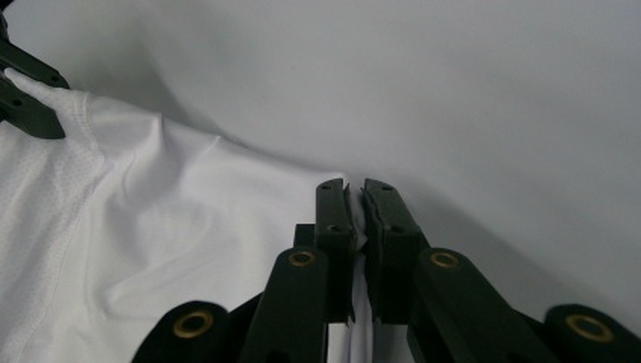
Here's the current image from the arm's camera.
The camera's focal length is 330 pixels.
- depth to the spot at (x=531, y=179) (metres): 0.107
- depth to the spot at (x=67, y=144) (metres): 0.162
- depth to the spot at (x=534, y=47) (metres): 0.121
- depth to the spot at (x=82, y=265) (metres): 0.154
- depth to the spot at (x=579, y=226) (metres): 0.097
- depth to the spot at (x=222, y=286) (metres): 0.115
